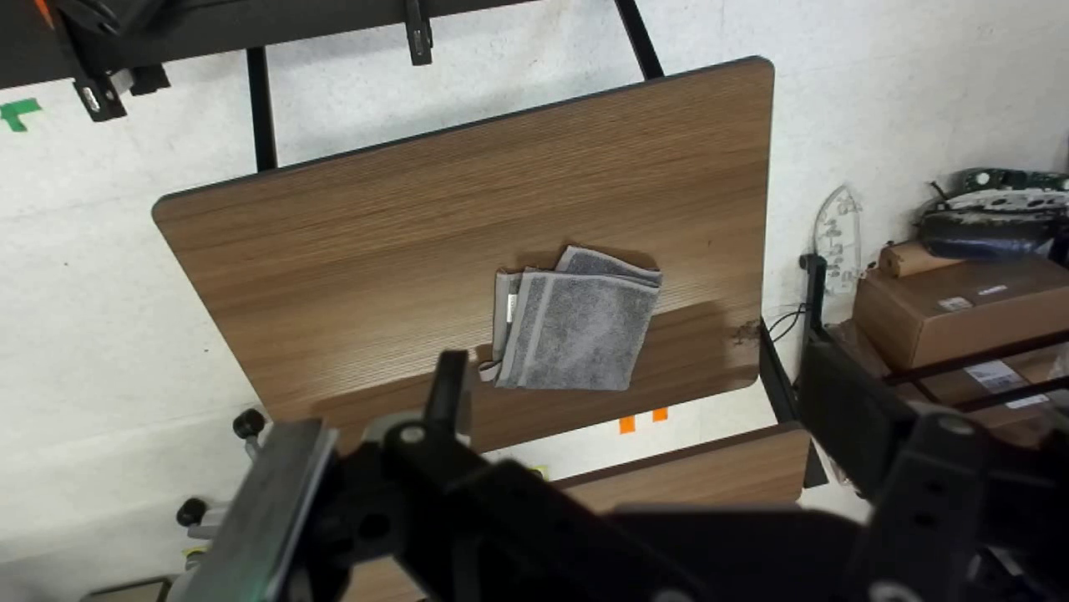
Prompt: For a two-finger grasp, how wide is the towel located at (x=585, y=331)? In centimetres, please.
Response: It's about 19.3 centimetres across.

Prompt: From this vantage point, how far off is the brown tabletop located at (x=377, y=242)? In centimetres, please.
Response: It's about 65.3 centimetres away.

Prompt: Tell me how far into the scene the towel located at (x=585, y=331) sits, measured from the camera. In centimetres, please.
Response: Depth: 75.8 centimetres.

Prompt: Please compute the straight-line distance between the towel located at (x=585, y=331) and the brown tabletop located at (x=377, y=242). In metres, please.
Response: Estimated: 0.271 metres.

